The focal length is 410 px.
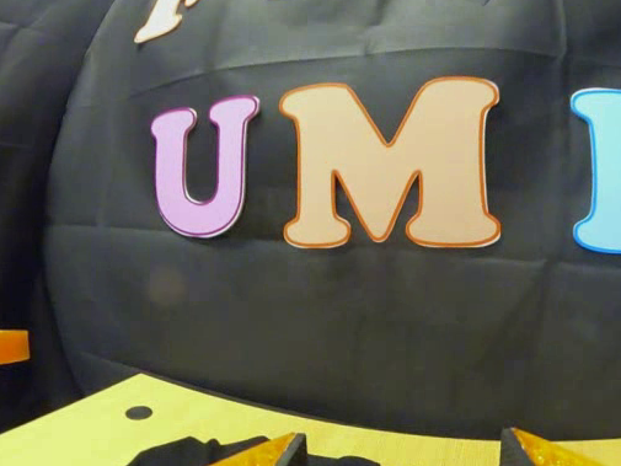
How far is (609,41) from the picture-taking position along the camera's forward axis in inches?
18.81

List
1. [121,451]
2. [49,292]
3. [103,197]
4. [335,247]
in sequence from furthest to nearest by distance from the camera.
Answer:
[49,292]
[103,197]
[335,247]
[121,451]

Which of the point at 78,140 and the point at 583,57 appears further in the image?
the point at 78,140

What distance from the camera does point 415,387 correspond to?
1.996ft

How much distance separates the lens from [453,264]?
23.21 inches

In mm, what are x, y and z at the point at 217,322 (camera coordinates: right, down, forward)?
(-190, 193, 775)

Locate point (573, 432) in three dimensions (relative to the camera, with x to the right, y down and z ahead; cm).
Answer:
(42.2, 36.3, 48.2)

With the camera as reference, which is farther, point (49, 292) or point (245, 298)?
point (49, 292)

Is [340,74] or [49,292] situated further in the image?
[49,292]

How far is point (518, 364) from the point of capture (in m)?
0.537

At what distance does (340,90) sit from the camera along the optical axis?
0.678m

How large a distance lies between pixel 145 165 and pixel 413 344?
2.384 feet

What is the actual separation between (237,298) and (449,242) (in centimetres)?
40.4

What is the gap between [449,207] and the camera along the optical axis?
1.950ft

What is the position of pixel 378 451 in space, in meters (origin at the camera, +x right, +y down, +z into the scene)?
(0.086, 0.355, 0.499)

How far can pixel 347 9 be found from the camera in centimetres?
69.1

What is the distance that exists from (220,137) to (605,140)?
68.8 centimetres

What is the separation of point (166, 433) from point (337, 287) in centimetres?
40.0

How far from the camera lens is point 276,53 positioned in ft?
2.455

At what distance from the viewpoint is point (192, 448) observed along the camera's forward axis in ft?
1.620

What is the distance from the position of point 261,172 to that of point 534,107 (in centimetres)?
48.3

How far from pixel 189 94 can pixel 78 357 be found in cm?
86.8

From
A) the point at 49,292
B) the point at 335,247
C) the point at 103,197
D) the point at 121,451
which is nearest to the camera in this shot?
the point at 121,451
